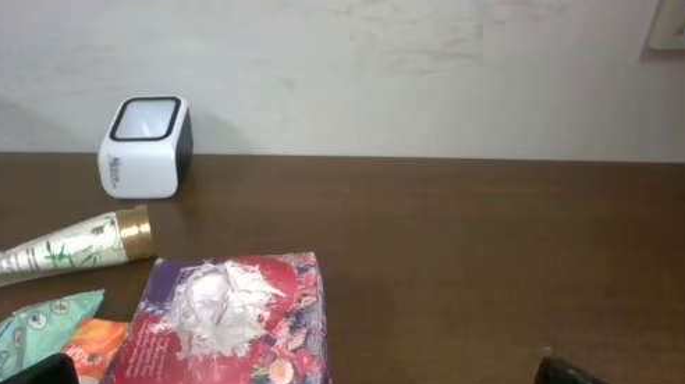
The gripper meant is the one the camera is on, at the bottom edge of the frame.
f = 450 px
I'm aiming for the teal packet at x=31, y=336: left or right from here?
Left.
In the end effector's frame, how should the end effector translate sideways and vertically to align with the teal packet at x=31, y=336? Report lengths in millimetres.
Left 178 millimetres; down 123 millimetres.
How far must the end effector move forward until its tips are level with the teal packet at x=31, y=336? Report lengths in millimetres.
161 millimetres.
